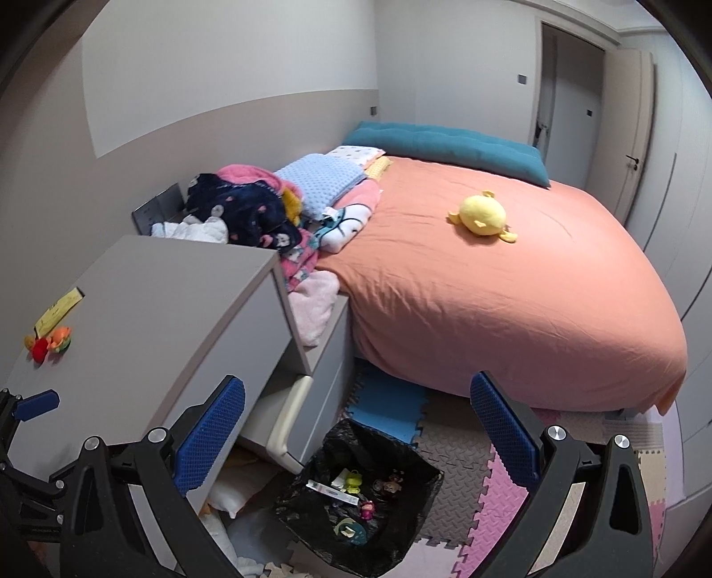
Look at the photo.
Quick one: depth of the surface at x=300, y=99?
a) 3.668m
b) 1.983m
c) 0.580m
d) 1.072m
d)
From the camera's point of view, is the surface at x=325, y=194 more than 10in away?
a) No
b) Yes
b)
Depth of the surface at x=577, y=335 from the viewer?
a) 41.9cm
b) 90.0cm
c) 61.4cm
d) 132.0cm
c)
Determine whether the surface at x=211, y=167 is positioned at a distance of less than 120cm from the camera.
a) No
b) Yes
b)
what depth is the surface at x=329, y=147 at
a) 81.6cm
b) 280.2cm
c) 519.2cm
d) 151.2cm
d)
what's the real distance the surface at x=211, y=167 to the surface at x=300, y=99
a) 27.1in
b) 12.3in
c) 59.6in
a)
